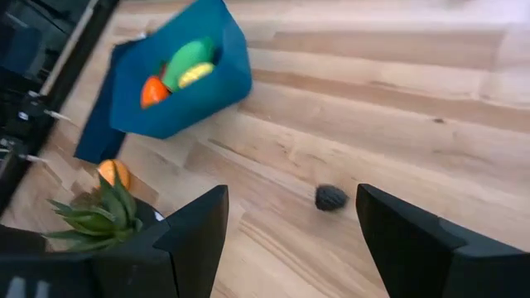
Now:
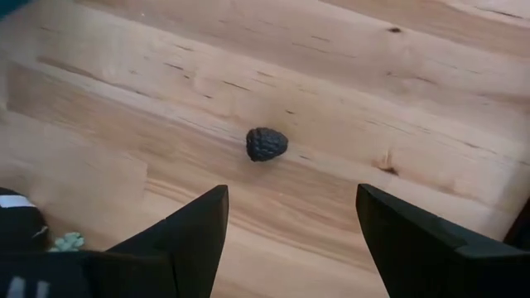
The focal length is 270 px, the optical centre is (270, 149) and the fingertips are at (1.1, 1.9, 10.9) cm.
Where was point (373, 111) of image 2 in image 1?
[426, 180]
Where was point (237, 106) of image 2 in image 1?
[315, 172]
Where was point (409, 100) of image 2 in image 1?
[459, 173]
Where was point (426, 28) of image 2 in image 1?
[467, 119]
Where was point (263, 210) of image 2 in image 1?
[323, 263]
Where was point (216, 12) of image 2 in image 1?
[310, 112]
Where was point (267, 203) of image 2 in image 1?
[327, 256]
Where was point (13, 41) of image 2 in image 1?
[200, 131]
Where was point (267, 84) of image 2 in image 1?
[338, 157]
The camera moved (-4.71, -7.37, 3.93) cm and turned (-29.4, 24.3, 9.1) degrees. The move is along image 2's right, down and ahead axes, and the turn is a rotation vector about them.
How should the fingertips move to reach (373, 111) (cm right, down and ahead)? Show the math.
Match in image 1: (426, 180)
Lens distortion: small
With the camera's turn undone = (426, 180) rotated by (29.4, -24.3, -9.1) degrees = (294, 23)
Shift in y = 23 - 111 = -88 px
Pixels from centre = 23 - 149 = -126 px
Depth = (focal length * move down - pixels from centre * move ahead) / shift = (270 * (-7.37) - (-126) * 3.93) / (-88) = (-1989.9 - (-495.18)) / (-88) = -1494.72 / (-88) = 17.0 cm
Right of the camera = (x - centre x) * depth / focal length = (373 - 270) * 17.0 / 270 = 6.5 cm
Down from the camera = (y - centre y) * depth / focal length = (111 - 149) * 17.0 / 270 = -2.4 cm
Offset = (right, down, depth) - fingertips = (6.5, -2.4, 17.0) - (1.1, 1.9, 10.9) = (5.4, -4.3, 6.1) cm
Between the fingers? no
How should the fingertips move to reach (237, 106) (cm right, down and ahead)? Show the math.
Match in image 1: (315, 172)
Lens distortion: small
With the camera's turn undone = (315, 172) rotated by (29.4, -24.3, -9.1) degrees = (186, 24)
Shift in y = 24 - 106 = -82 px
Pixels from centre = 24 - 149 = -125 px
Depth = (focal length * move down - pixels from centre * move ahead) / shift = (270 * (-7.37) - (-125) * 3.93) / (-82) = (-1989.9 - (-491.25)) / (-82) = -1498.65 / (-82) = 18.3 cm
Right of the camera = (x - centre x) * depth / focal length = (237 - 270) * 18.3 / 270 = -2.2 cm
Down from the camera = (y - centre y) * depth / focal length = (106 - 149) * 18.3 / 270 = -2.9 cm
Offset = (right, down, depth) - fingertips = (-2.2, -2.9, 18.3) - (1.1, 1.9, 10.9) = (-3.3, -4.8, 7.4) cm
Between the fingers? no
